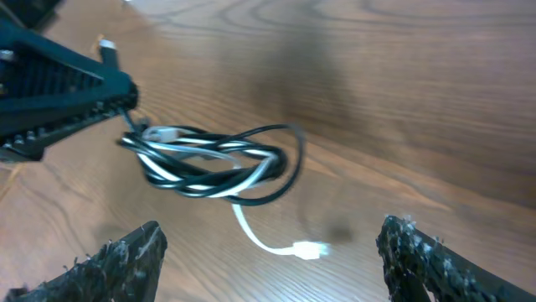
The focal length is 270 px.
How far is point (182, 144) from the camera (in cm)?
16.3
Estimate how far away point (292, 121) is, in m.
0.354
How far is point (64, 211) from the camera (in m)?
0.554
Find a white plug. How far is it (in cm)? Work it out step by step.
Pixel: (310, 250)
Edge pixels: (293, 250), (328, 250)
Span in pixels = 328 - 293 = 35 px
Physical span ≈ 3.7 cm
Depth = focal length * physical span / span in pixels = 270 * 3.7 / 35 = 28.5 cm
